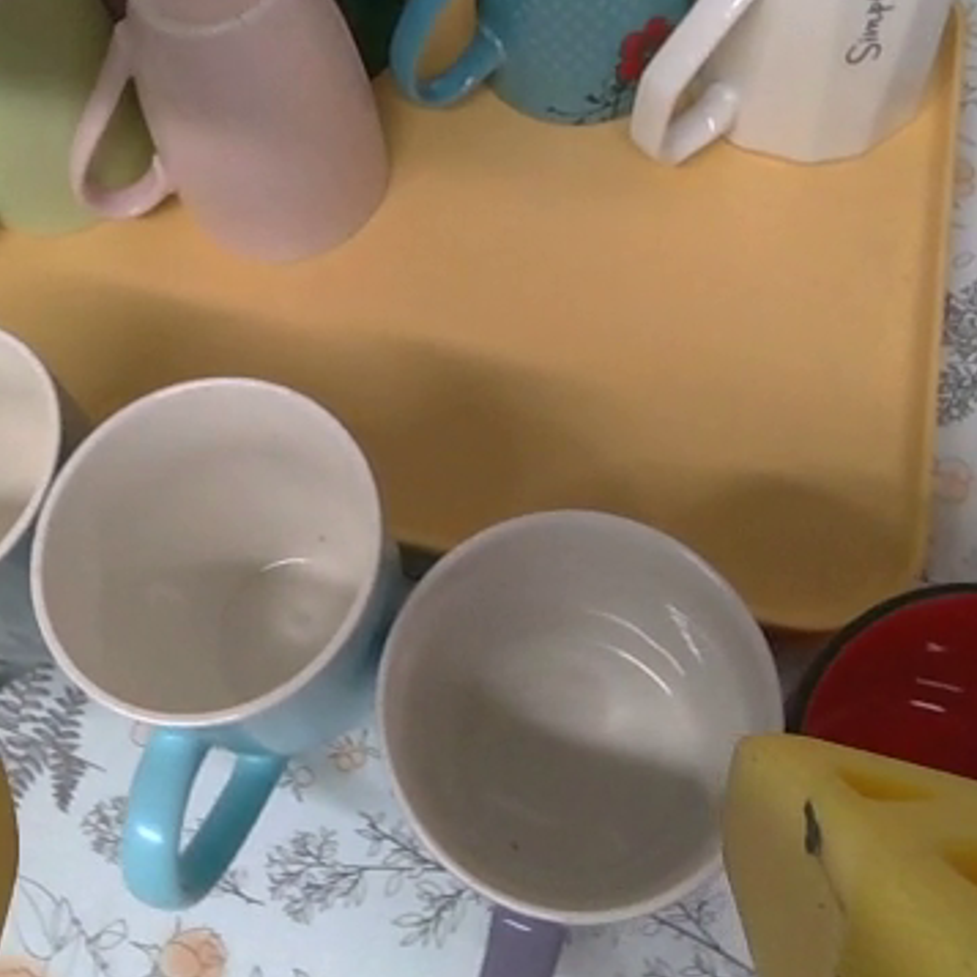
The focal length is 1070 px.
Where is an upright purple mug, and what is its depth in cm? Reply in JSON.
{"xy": [581, 718], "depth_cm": 30.3}
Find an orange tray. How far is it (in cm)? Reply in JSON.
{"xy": [649, 316], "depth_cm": 36.2}
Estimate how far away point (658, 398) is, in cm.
34.8
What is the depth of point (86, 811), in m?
0.32
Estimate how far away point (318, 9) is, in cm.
33.3
